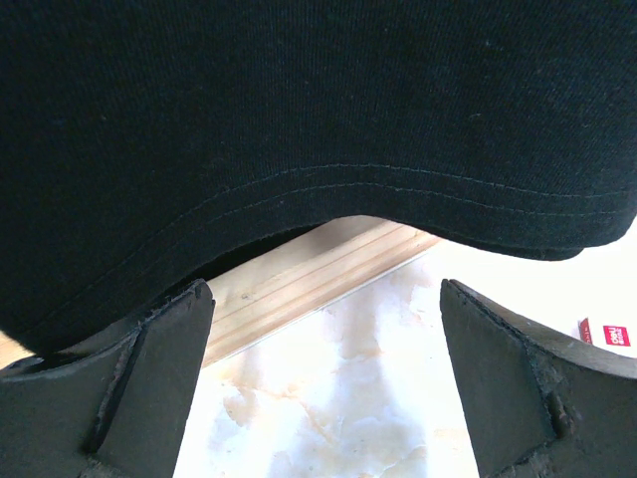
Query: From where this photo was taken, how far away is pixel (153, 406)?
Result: Estimated at 100 millimeters.
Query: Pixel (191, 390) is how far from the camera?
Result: It's about 127 millimeters away.
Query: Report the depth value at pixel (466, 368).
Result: I'd say 120 millimeters.
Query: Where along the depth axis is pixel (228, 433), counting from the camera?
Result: It's 197 millimeters away.
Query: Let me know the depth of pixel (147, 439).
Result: 96 millimeters or so.
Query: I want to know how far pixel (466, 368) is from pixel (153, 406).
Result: roughly 91 millimeters
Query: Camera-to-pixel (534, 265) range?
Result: Pixel (534, 265) sits about 229 millimeters away.
